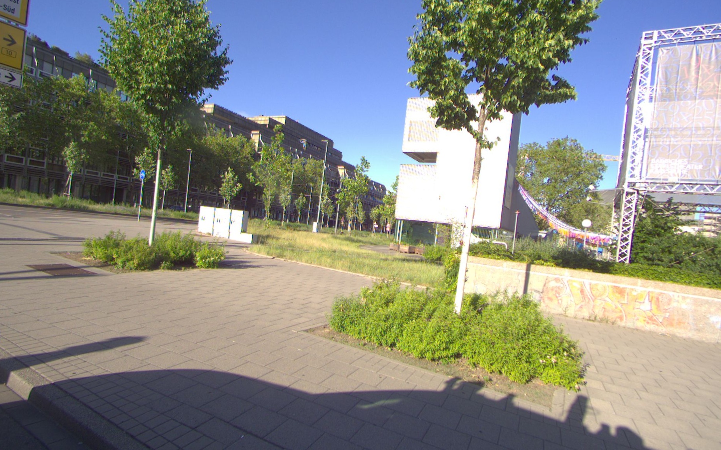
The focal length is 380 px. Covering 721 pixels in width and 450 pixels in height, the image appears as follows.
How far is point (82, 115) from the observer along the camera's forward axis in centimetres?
5083

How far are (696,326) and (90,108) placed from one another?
65.0m

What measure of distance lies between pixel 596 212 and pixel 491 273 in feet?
232

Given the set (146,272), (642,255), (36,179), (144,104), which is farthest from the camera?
(36,179)

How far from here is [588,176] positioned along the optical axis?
2597 inches

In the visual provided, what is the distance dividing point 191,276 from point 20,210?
21.9m

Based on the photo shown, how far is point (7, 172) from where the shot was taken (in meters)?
52.1

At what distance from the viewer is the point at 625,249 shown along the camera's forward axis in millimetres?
13868

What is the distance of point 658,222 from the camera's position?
13834 mm

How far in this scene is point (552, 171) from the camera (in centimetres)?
6555

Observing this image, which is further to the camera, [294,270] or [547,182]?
[547,182]

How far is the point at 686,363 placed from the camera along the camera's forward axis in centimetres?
536

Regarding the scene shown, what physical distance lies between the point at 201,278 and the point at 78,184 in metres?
68.8

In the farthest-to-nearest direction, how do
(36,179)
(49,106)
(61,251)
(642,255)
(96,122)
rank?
1. (36,179)
2. (96,122)
3. (49,106)
4. (642,255)
5. (61,251)

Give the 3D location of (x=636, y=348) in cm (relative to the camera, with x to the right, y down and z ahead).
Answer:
(423, 183, 587)

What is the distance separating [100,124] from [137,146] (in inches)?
203

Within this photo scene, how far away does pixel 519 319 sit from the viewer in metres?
4.96

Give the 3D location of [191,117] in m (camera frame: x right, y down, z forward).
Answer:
(-3.94, -2.40, 8.97)

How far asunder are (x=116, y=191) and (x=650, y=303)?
78.6m

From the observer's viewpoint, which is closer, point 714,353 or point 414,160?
point 714,353

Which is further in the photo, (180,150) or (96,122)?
(180,150)

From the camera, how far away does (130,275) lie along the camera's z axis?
274 inches

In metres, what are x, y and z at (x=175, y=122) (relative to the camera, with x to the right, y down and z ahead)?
(-4.27, -2.27, 8.90)
